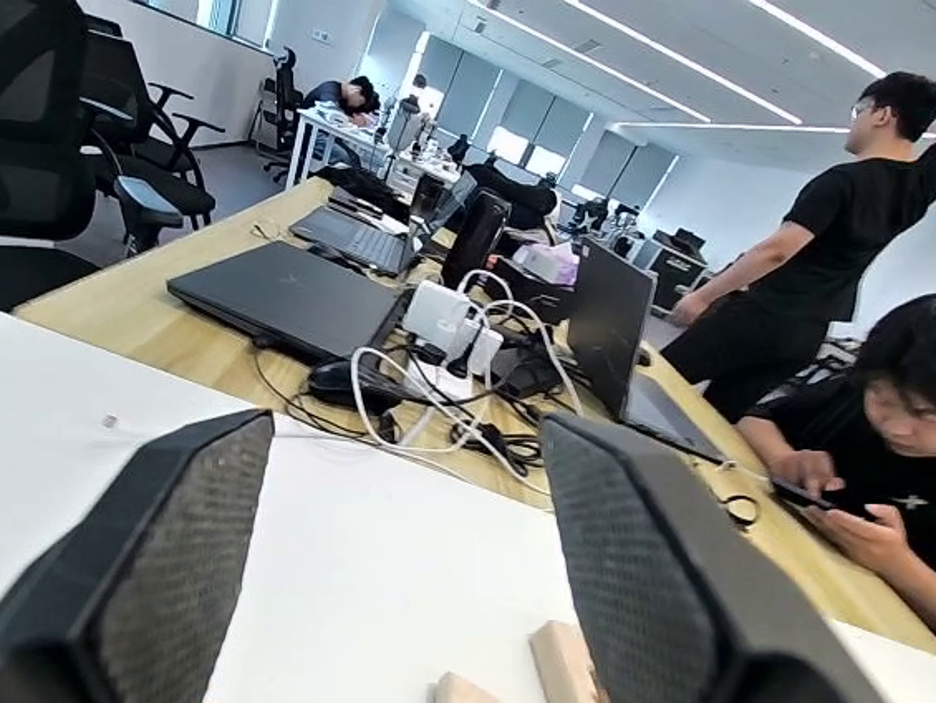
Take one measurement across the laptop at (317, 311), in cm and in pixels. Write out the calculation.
Actual span ≈ 24.3 cm
Edge pixels: (217, 264), (383, 342)
Span in the image = √((383 - 217)² + (342 - 264)²) = 183 px
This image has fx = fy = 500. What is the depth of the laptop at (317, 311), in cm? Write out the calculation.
Depth = focal length · actual span / span in the image = 500 · 24.3 / 183 = 66.4 cm
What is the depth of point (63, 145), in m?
1.126
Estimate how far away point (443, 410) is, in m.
0.581
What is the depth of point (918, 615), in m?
0.732
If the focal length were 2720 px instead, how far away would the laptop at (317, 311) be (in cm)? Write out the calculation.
Depth = focal length · actual span / span in the image = 2720 · 24.3 / 183 = 361.2 cm
